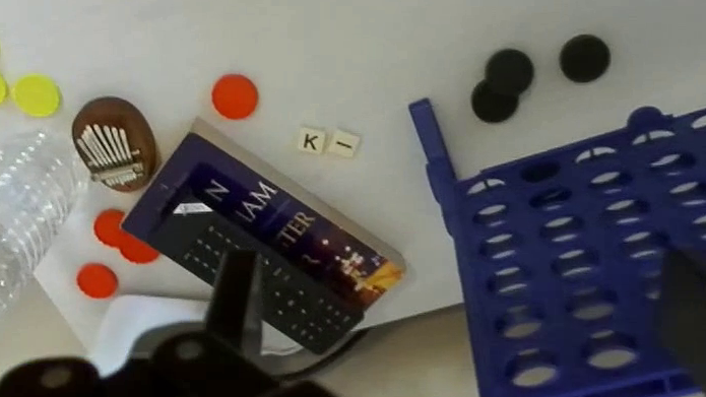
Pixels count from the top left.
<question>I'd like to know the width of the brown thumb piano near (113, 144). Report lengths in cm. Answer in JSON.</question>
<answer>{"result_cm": 5.3}</answer>
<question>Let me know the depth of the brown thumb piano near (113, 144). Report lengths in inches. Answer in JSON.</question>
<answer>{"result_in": 20.7}</answer>
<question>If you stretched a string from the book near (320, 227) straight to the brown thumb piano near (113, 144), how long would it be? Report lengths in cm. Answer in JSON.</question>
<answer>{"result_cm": 15.9}</answer>
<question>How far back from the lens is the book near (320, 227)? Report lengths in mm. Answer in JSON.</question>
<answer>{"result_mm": 548}</answer>
